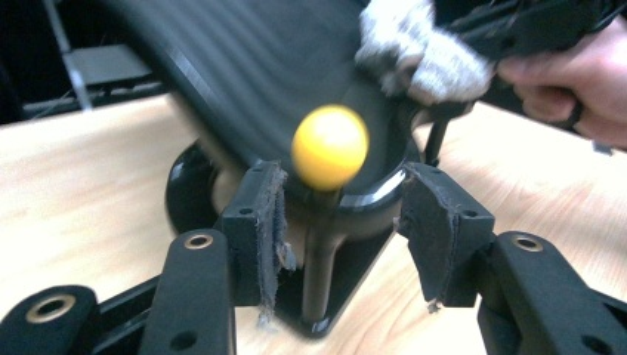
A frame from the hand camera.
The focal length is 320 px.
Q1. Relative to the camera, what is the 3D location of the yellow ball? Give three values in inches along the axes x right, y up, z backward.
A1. (0.2, 0.5, -4.8)

